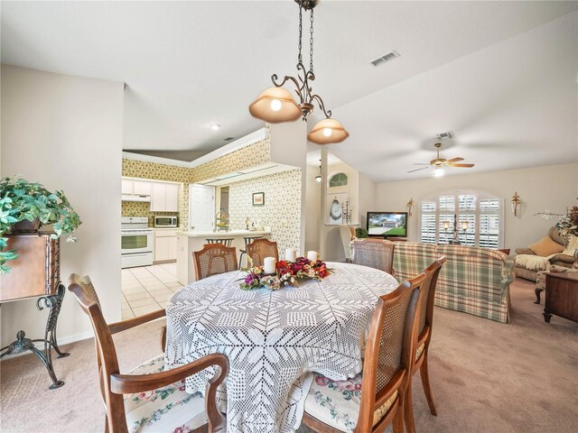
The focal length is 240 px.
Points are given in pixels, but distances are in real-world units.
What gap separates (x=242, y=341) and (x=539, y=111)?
17.5ft

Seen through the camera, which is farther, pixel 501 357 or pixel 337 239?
pixel 337 239

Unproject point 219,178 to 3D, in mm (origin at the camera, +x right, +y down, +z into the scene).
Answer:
(-1579, -877, 5410)

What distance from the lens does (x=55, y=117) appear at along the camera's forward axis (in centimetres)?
227

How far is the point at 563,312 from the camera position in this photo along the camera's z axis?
8.75ft

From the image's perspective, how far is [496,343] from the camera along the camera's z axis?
2.38 meters

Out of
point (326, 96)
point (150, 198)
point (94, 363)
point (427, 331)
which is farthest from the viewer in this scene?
point (150, 198)

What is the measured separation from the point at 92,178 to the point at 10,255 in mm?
1109

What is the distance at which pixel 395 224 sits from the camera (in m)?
7.02

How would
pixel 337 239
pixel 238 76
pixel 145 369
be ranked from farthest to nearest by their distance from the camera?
pixel 337 239
pixel 238 76
pixel 145 369

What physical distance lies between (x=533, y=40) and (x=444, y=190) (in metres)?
4.73

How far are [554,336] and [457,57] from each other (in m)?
3.17

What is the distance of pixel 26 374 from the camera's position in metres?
1.86

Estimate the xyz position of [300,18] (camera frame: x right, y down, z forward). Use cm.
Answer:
(8, -145, 173)

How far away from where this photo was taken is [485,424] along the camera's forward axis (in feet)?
4.74

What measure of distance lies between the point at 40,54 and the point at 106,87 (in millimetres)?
504

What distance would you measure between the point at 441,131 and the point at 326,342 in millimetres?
4914

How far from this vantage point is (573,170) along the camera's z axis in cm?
503

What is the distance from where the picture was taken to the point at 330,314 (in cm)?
108

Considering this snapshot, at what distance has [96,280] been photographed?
8.02 feet

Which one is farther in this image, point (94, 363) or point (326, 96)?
point (326, 96)

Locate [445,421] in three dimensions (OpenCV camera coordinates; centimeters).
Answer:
(97, 127, 147)

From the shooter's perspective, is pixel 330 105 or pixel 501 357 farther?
pixel 330 105
